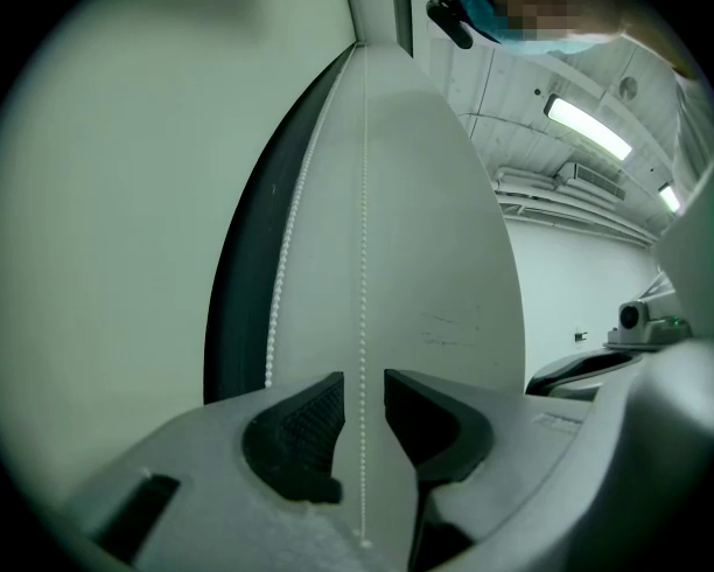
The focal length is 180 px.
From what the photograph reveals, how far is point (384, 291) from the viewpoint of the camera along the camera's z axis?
5.69 inches

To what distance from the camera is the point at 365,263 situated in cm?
15.4

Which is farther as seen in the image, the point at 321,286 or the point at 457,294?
the point at 321,286

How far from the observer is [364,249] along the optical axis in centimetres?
15.8

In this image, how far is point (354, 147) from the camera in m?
0.20

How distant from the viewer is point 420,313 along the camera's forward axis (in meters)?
0.13

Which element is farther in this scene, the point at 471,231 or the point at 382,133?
the point at 382,133

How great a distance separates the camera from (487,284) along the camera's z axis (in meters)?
0.13

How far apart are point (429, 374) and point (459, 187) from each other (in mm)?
180

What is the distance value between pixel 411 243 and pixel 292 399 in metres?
0.14

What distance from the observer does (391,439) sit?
0.12 m

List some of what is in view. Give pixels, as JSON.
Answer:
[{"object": "bead chain", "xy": [363, 272]}]

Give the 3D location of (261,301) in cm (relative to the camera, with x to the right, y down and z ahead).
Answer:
(-8.2, 1.3, 14.0)

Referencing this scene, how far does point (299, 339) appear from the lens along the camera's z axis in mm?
148

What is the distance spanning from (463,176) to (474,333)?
0.529 feet

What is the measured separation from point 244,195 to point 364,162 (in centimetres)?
14.1

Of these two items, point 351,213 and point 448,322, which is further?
point 351,213

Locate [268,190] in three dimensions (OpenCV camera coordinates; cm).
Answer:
(-8.8, -9.6, 15.4)
